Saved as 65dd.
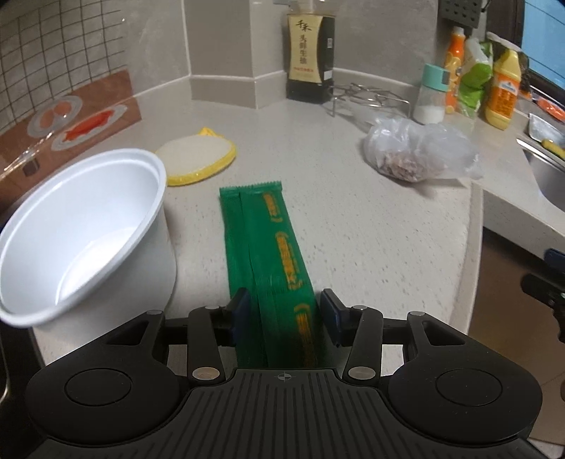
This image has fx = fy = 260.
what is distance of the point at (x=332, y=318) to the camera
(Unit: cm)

11.4

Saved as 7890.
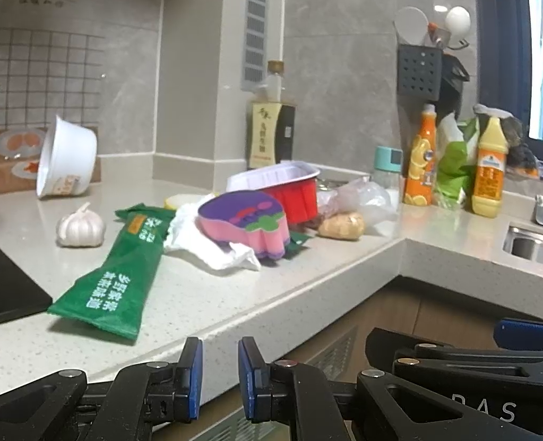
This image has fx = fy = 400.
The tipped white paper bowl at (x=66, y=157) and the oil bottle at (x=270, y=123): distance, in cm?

38.8

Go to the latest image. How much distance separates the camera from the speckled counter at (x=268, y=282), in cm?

33.3

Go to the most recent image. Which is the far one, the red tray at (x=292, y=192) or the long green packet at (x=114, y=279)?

red tray

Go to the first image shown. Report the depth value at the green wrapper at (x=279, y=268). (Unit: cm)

16.1

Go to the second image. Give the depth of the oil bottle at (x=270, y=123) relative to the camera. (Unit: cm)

76.2

